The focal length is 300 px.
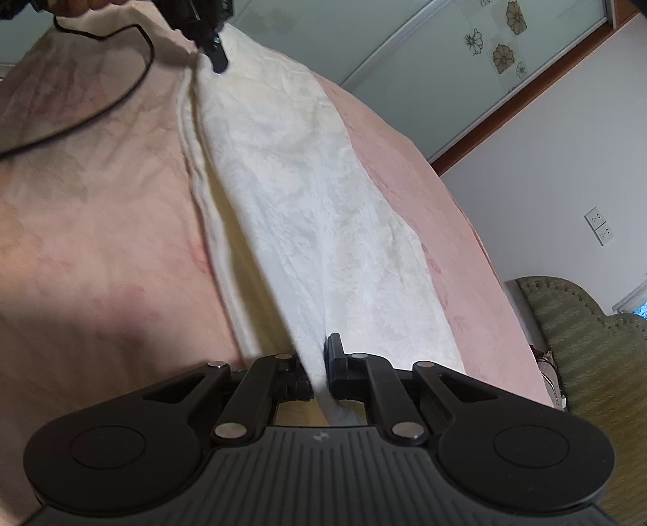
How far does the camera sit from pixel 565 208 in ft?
3.397

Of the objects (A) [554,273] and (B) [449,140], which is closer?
(A) [554,273]

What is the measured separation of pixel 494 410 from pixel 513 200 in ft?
4.977

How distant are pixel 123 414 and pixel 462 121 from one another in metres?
1.638

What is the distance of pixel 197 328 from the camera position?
0.399ft

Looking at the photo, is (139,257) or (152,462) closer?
(152,462)

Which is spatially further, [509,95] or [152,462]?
[509,95]

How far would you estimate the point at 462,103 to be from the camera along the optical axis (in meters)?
1.148

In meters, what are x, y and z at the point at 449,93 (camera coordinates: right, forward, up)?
(0.566, 1.084, 0.811)

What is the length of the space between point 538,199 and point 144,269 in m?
1.544

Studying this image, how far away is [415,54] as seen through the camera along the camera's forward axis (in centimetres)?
86.6

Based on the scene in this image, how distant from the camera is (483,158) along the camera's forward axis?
52.29 inches

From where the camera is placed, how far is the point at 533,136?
1124 mm

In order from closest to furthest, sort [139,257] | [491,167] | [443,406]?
[443,406]
[139,257]
[491,167]

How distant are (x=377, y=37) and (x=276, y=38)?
1.124 feet

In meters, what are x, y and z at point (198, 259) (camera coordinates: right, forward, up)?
(-0.061, 0.140, 0.007)

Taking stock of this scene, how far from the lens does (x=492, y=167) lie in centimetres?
129.6

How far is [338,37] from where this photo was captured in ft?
2.422

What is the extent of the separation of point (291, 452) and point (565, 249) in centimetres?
148.5

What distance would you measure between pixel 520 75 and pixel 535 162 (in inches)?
18.05

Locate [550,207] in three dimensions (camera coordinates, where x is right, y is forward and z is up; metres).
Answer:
(1.070, 1.087, 0.316)

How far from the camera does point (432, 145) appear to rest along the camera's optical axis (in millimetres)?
1380

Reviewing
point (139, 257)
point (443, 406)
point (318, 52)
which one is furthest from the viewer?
point (318, 52)
